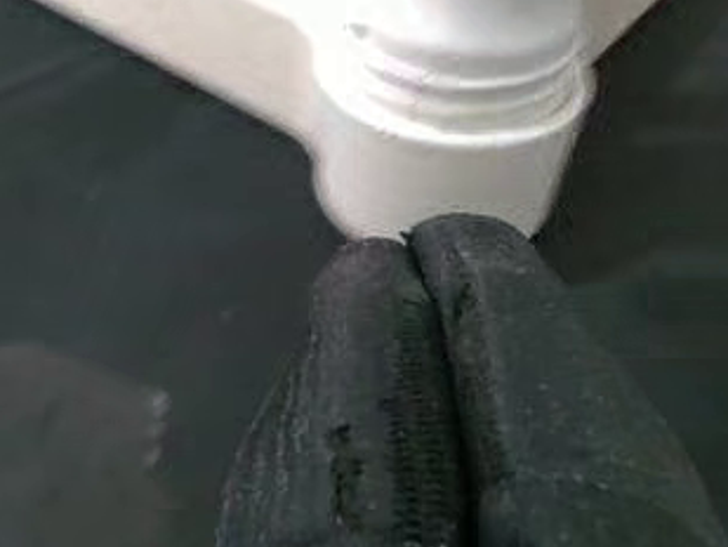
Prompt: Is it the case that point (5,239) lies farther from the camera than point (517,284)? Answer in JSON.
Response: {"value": true}

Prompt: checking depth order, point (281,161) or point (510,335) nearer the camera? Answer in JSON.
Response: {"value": "point (510,335)"}

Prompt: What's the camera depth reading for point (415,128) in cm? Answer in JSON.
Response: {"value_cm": 17.2}

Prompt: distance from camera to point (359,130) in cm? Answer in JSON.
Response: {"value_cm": 17.0}

